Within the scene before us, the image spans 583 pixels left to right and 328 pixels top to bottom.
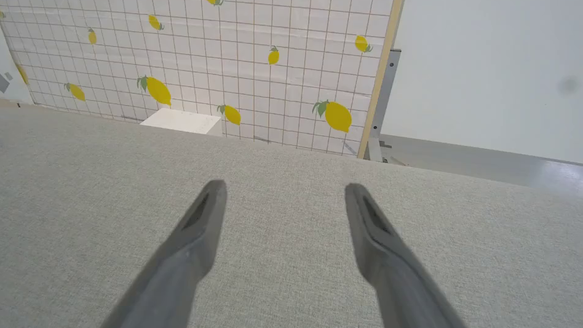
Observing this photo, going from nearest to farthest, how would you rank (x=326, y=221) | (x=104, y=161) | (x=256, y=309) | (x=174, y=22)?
(x=256, y=309) → (x=326, y=221) → (x=104, y=161) → (x=174, y=22)

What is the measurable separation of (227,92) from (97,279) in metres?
0.782

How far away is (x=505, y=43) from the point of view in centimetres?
88.3

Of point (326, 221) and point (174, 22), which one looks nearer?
point (326, 221)

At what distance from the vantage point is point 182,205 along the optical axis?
303 millimetres

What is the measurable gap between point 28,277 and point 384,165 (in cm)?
39.4

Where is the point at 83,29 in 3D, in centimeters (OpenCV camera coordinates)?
(-66.6, -43.2, 91.2)

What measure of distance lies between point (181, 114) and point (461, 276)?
93.2cm

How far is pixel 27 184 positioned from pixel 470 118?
1145 millimetres

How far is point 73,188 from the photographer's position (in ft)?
1.025

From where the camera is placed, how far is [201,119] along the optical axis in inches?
38.31

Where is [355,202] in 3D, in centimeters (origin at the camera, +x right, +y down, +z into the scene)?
(2.0, 1.2, 9.5)

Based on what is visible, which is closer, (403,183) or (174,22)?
(403,183)

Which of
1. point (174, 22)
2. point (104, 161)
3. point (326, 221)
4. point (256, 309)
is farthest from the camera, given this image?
point (174, 22)

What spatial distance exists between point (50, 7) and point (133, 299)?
1.226 m

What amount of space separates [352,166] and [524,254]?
19.7 centimetres

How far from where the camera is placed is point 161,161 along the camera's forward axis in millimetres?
371

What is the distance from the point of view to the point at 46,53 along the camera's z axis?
984mm

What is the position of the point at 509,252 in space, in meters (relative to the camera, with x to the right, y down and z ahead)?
(0.206, 0.084, 0.293)

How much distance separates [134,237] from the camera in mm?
263

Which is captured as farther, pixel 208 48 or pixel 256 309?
pixel 208 48

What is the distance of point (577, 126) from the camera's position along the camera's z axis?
0.970 m

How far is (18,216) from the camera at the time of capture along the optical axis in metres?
0.270
